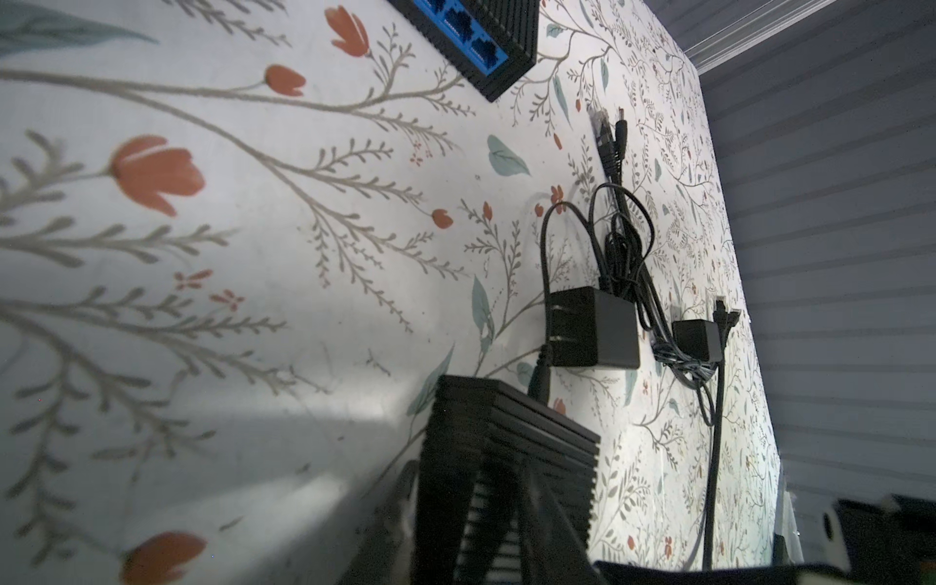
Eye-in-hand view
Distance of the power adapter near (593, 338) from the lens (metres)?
0.15m
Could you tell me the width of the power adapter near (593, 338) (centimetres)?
3cm
